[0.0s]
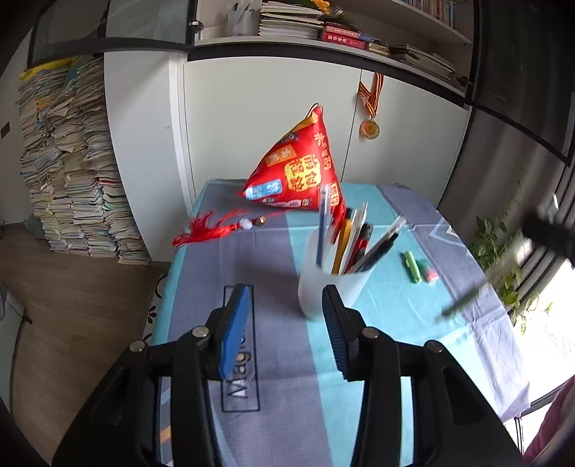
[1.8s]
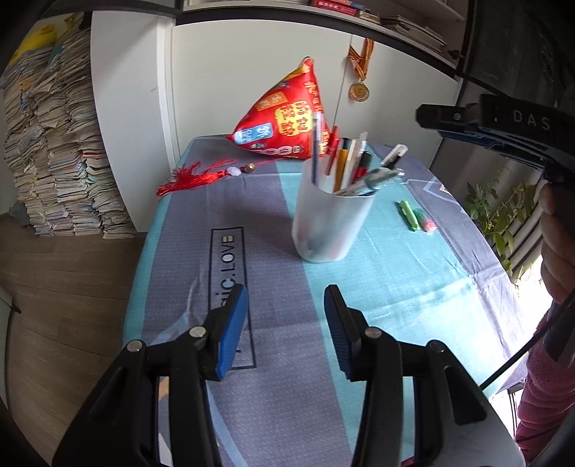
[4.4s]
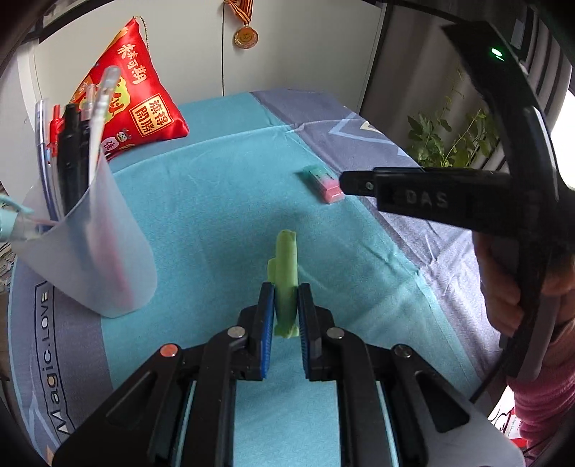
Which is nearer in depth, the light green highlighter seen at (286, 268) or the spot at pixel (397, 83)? light green highlighter seen at (286, 268)
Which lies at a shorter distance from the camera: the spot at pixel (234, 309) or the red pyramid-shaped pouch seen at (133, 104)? spot at pixel (234, 309)
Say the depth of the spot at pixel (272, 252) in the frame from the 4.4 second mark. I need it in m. 0.164
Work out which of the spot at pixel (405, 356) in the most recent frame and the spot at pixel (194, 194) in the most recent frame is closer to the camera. spot at pixel (405, 356) in the most recent frame
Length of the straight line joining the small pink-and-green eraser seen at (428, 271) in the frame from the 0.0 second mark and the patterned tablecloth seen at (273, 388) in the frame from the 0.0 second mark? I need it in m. 0.297
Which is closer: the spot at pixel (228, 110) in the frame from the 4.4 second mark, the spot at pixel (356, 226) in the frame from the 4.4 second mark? spot at pixel (356, 226) in the frame from the 4.4 second mark
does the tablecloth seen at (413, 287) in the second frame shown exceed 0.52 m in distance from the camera No
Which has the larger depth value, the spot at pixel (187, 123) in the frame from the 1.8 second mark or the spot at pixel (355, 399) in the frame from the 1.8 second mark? spot at pixel (187, 123) in the frame from the 1.8 second mark
